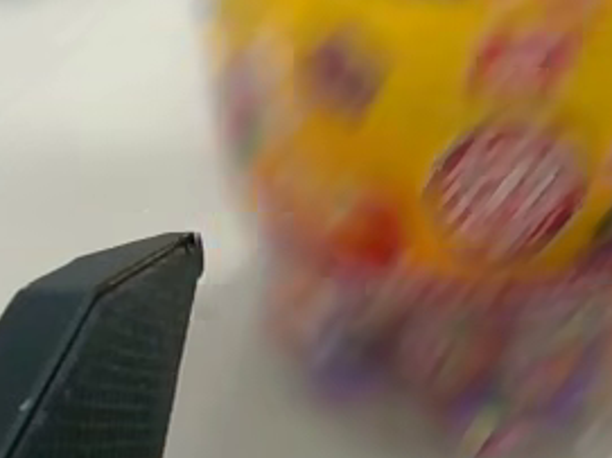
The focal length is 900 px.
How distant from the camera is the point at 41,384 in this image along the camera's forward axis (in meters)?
0.067

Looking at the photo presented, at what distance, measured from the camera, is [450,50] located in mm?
119

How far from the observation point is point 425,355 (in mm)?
170

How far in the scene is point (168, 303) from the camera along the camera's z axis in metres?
0.094

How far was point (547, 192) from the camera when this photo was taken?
13.1 cm

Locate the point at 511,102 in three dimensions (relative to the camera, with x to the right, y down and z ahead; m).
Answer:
(0.029, -0.018, 0.122)

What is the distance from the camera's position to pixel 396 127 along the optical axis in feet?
0.431

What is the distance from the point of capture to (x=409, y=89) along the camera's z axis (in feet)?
0.413

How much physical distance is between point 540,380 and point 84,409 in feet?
0.384

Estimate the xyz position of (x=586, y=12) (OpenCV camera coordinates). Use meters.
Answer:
(0.037, -0.029, 0.113)

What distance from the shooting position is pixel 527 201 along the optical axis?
0.437 ft

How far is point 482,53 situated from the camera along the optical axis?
11.8cm

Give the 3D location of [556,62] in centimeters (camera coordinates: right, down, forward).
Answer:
(3.4, -2.3, 11.7)
